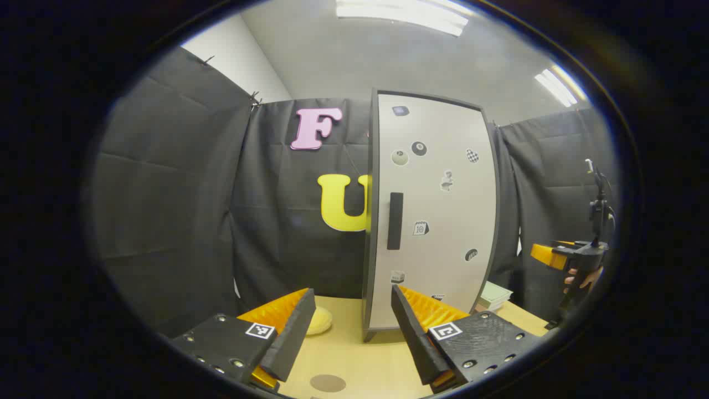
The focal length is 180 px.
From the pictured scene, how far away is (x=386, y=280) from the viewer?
0.412 meters

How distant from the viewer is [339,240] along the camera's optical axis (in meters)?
0.859

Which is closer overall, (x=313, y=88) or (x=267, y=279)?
(x=267, y=279)

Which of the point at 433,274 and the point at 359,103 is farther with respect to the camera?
the point at 359,103

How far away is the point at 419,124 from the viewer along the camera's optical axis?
416 mm

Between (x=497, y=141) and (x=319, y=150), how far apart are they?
1116 mm

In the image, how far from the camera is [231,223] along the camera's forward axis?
2.644 ft

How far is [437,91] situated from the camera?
1.676 meters

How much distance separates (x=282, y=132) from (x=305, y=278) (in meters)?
0.963

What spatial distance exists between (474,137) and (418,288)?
529mm

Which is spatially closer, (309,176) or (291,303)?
(291,303)

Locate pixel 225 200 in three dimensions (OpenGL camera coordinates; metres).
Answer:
(-0.689, 0.016, -0.768)

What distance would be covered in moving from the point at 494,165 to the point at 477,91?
2179 mm

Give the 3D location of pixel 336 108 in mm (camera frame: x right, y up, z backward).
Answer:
(-108, 671, -965)

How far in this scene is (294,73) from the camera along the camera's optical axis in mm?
1710

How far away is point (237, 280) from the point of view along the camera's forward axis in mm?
803

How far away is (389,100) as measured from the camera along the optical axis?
0.427 meters

